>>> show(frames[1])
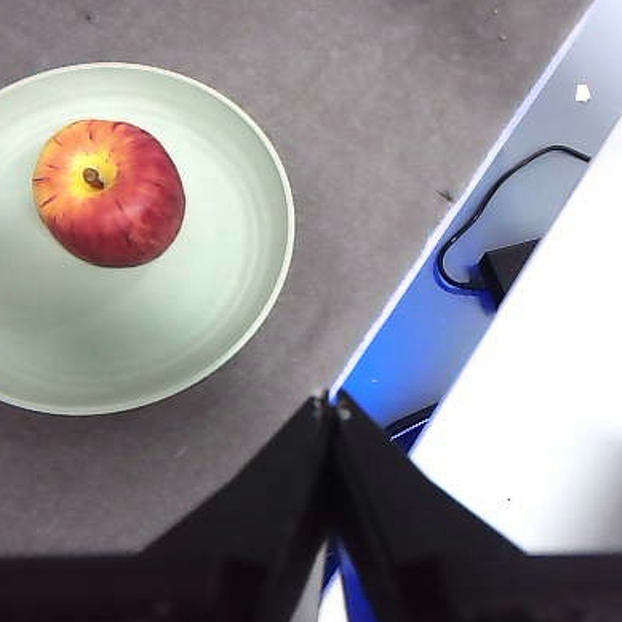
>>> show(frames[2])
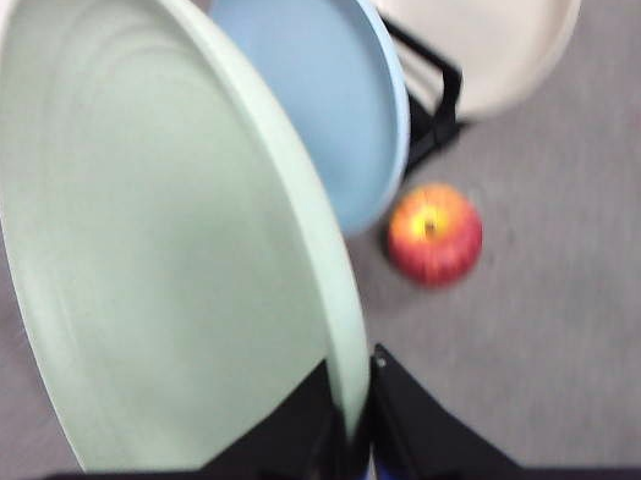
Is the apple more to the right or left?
Right
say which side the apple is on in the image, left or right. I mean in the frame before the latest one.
Left
